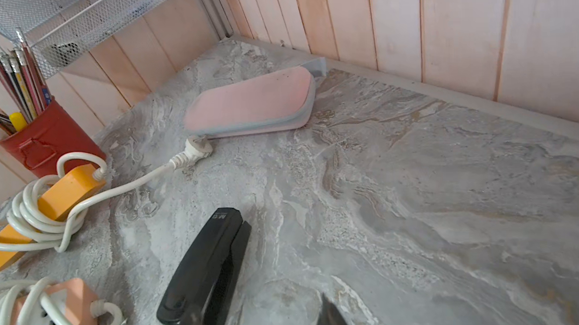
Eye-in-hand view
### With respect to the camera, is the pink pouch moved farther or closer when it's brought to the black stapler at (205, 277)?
Closer

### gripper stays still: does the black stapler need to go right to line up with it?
Yes

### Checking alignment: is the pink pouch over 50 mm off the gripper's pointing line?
No

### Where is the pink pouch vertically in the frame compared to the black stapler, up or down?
Up

